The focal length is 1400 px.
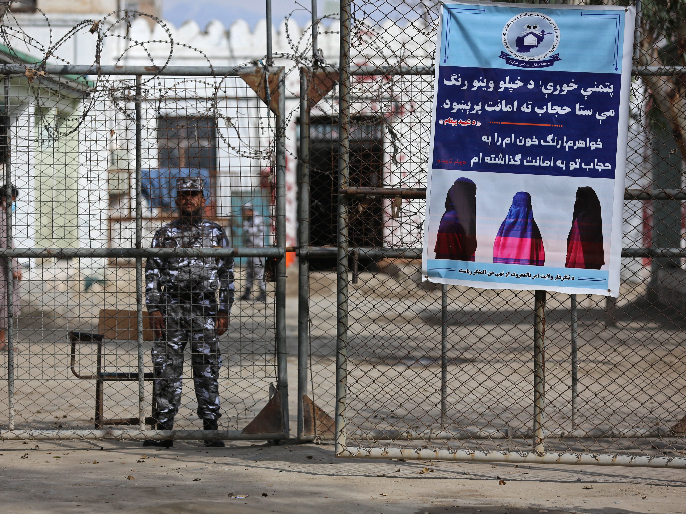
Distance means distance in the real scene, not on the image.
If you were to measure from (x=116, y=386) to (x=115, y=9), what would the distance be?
82.4ft

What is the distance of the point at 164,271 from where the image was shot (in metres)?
9.87

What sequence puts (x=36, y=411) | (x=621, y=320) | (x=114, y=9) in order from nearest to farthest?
(x=36, y=411) → (x=621, y=320) → (x=114, y=9)

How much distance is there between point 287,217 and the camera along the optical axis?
32238mm

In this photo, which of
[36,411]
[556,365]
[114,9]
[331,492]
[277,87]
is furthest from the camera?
[114,9]

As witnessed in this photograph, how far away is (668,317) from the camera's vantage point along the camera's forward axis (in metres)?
12.8

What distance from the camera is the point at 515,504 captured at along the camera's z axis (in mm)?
7151

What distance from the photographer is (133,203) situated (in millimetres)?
21560

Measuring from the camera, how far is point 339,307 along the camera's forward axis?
813 cm

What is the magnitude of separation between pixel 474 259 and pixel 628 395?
578 centimetres

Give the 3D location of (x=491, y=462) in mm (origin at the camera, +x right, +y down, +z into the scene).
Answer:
(903, 1246, 8479)

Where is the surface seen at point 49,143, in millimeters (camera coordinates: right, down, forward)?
(-4327, -1674, 20564)

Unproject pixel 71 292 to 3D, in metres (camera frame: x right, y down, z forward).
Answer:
(-4.16, 0.54, 21.35)

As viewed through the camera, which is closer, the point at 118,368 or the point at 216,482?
the point at 216,482

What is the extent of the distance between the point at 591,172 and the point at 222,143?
2215cm

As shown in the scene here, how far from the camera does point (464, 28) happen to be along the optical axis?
7.85m

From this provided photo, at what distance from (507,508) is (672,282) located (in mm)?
17375

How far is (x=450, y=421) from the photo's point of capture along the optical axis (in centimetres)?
1113

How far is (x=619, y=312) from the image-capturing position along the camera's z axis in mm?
23176

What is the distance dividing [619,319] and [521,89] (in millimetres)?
15077

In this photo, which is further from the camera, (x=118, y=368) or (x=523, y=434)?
(x=118, y=368)

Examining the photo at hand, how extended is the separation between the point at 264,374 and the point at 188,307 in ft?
21.3
